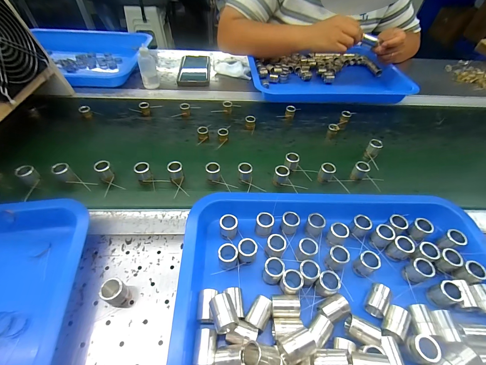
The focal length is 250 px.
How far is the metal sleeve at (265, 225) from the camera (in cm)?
32.5
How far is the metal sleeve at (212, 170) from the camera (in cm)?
39.9
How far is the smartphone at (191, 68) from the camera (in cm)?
65.1
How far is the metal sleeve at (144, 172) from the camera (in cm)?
38.8
